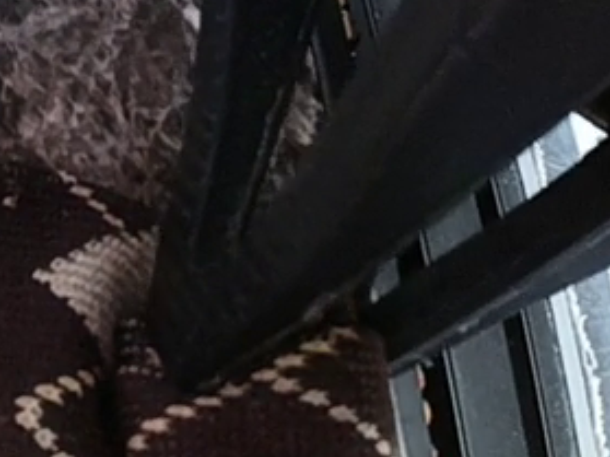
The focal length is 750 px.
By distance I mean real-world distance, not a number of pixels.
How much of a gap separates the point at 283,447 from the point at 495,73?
49 millimetres

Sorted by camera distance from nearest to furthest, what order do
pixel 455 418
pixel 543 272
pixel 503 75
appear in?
pixel 503 75, pixel 543 272, pixel 455 418

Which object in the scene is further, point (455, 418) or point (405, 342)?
point (455, 418)

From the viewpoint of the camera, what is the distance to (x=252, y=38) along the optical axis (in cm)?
8.8

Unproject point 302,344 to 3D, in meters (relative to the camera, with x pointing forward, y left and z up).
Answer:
(0.091, 0.000, -0.014)

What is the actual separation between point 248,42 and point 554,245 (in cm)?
4.4

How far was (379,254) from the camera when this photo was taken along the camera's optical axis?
7.8 cm

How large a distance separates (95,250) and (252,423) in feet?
0.11

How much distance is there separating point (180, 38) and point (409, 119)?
0.254ft

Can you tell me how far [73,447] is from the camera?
87mm

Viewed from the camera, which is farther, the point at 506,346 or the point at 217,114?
the point at 506,346

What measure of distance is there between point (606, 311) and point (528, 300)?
10.8 centimetres

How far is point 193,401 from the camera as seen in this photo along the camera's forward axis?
8.8cm

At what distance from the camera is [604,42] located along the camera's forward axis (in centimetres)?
5.9

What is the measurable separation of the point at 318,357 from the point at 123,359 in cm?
2.5

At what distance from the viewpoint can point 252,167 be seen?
9.4 centimetres

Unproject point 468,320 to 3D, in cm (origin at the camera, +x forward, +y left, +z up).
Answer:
(9.2, -2.1, -1.1)

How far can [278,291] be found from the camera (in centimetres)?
8.3

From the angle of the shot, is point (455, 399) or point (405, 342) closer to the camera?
point (405, 342)

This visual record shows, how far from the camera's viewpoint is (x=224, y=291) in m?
0.09

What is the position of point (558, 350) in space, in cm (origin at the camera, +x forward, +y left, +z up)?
(17.3, -6.1, -3.0)

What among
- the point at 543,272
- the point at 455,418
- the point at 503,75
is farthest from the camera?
the point at 455,418

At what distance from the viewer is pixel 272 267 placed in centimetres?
8.4
